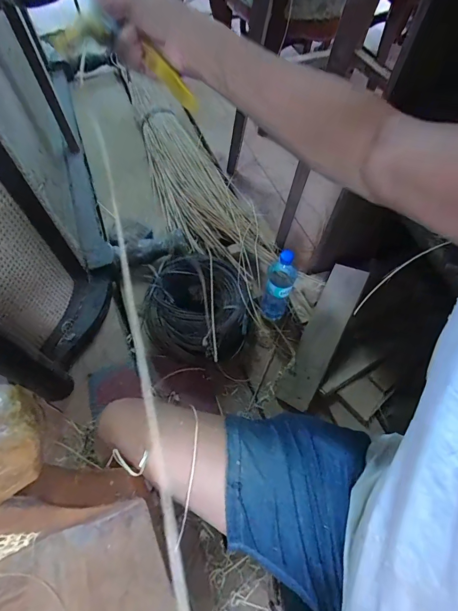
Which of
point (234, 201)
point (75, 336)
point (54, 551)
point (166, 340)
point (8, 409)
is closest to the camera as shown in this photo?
point (8, 409)

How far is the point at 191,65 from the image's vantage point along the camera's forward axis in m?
0.380

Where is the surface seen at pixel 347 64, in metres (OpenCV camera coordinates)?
(0.386, -0.781, 1.130)

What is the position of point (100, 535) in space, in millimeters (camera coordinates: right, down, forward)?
(-143, 256, 389)

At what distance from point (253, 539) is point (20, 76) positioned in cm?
129.6

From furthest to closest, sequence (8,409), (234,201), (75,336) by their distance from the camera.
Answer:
(234,201)
(75,336)
(8,409)

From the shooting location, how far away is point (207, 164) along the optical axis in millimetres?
1260

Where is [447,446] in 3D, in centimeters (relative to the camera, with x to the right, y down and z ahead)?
(15.8, 10.2, 25.2)

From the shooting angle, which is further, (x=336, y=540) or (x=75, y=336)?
(x=75, y=336)

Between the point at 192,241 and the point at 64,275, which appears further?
the point at 192,241

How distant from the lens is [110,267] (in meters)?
1.037

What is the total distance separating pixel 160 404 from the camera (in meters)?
0.449

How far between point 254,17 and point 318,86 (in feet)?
3.470

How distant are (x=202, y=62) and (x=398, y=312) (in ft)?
2.400

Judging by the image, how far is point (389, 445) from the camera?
45.6cm

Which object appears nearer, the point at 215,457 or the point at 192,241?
the point at 215,457

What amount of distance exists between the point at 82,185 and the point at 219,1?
35.44 inches

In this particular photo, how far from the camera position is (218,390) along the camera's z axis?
35.92 inches

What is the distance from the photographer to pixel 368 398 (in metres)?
0.866

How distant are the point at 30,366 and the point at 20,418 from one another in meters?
0.652

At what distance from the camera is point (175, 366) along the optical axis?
37.46 inches

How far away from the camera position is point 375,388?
0.873 metres

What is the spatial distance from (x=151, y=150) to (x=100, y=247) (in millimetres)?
452
